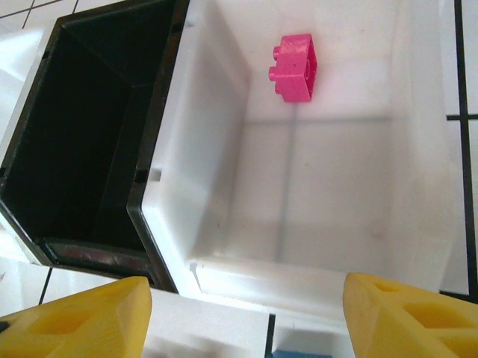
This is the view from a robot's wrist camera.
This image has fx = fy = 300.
(1) Determine whether the single pink brick at (295, 68) is positioned to the right of the gripper in the frame.
Solution: yes
(2) how far is the hand from the black rectangular tray at (89, 134) at the finger tips
Report lengths in millimeters.
Solution: about 202 mm
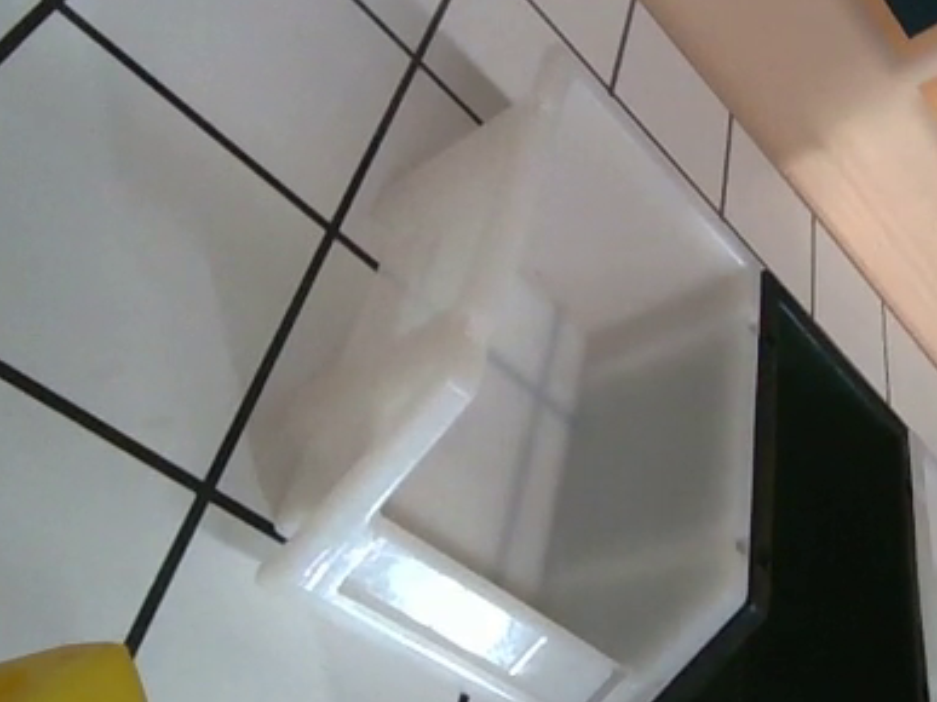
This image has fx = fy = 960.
(3) Determine whether the white tray at (558, 410) is positioned to the right of the gripper in the frame.
Solution: no
